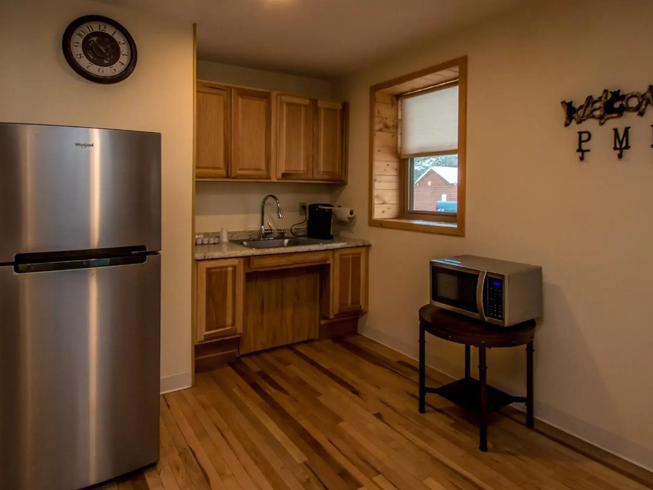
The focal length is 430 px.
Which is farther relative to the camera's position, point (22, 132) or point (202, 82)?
point (202, 82)

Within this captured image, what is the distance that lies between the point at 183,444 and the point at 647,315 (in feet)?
7.90

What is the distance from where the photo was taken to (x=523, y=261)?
2.67 meters

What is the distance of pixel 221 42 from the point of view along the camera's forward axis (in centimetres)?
317

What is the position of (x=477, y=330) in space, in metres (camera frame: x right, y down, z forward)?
(0.79, 0.45, 2.31)

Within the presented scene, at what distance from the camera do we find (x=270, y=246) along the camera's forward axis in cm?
390

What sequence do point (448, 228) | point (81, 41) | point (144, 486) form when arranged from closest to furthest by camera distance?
point (144, 486), point (81, 41), point (448, 228)

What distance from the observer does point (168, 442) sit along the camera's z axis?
7.55 ft

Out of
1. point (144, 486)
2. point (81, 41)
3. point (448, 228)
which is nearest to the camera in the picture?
point (144, 486)

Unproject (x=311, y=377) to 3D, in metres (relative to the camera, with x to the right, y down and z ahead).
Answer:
(-0.11, 0.95, 3.13)

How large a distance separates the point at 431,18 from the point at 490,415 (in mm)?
2490

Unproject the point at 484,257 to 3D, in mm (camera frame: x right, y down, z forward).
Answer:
(1005, 81, 2820)

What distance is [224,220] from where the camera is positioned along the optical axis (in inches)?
148

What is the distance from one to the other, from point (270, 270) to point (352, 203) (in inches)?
44.2

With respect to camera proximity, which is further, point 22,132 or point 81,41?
point 81,41

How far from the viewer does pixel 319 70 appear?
12.8 ft

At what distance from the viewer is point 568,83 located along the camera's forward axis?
2.39 meters

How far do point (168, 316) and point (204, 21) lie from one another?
1947mm

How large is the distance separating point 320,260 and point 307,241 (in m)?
0.37

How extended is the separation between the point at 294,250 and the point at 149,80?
1.58 m

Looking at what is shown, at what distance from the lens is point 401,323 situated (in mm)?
3577

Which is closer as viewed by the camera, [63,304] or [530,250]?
[63,304]

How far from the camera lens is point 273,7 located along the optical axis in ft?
8.43
